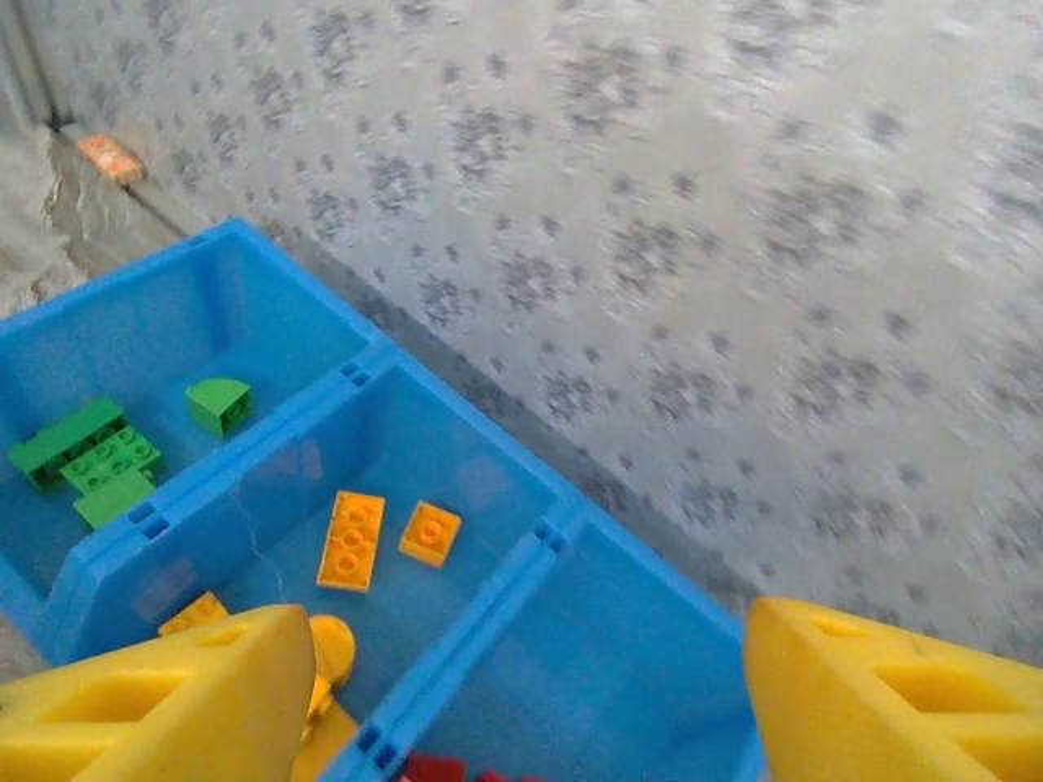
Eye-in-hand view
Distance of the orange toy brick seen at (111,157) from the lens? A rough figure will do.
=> 60 cm.
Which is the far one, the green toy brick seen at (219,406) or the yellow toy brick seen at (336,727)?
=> The green toy brick.
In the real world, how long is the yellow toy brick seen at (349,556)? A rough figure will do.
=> 6 cm.
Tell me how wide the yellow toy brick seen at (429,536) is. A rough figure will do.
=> 3 cm.
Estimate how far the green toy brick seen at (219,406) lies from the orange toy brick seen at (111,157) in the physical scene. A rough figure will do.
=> 34 cm.
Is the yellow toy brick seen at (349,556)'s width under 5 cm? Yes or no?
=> Yes.
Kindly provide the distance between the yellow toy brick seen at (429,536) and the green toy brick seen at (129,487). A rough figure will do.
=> 19 cm.
